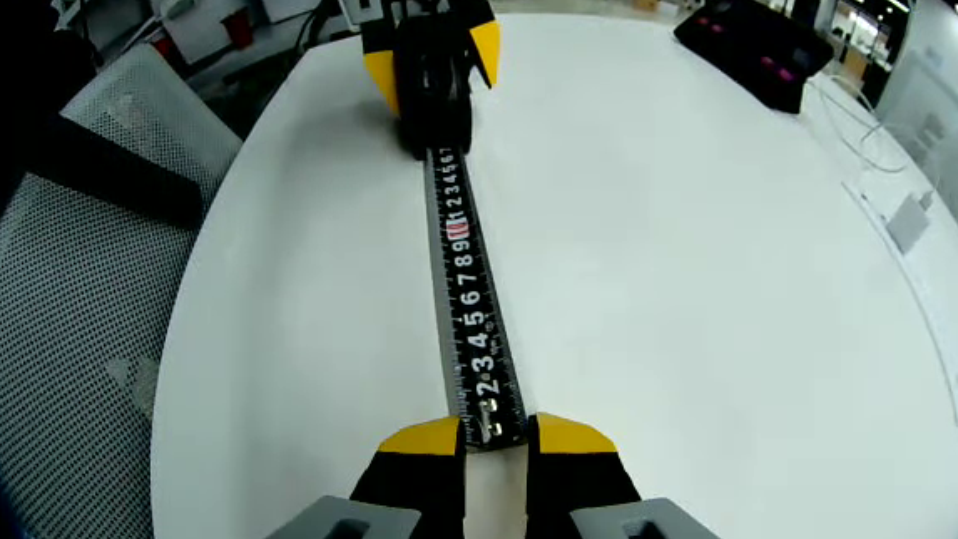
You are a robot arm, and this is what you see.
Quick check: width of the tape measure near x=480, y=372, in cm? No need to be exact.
approx. 3 centimeters

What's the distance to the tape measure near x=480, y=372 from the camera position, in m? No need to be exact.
approx. 0.13 meters

